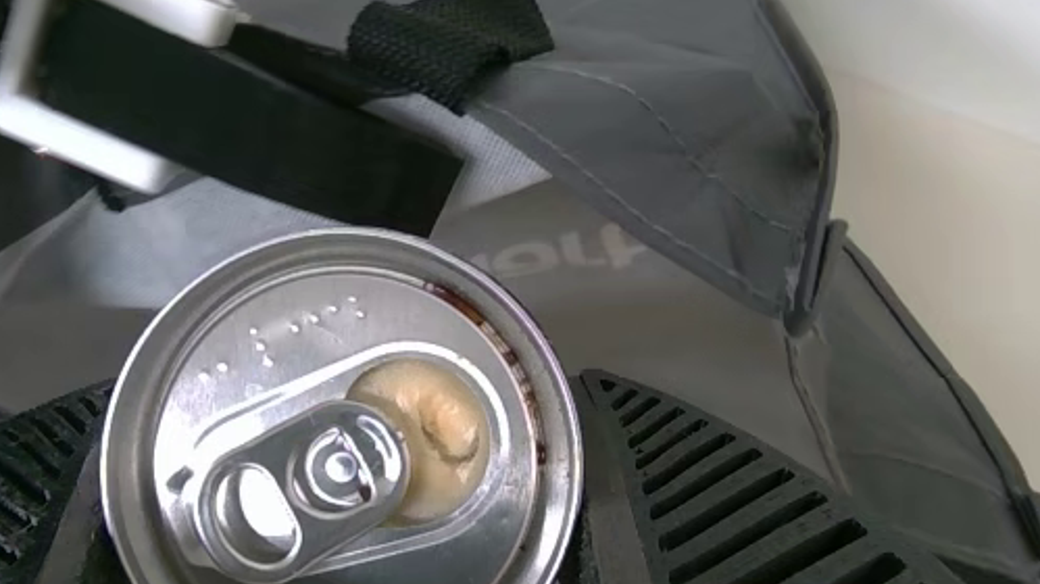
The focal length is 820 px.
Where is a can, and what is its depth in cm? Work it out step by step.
Position in the image: (342, 457)
Edge pixels: (130, 576), (555, 363)
Size in the image = √((555 - 130)² + (576 - 363)²) = 475 px
Real size ≈ 5.3 cm
Depth = focal length × real size / size in the image = 820 × 5.3 / 475 = 9.1 cm
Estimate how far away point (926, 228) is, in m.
0.388
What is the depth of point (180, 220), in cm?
20.7
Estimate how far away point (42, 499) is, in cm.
9.2
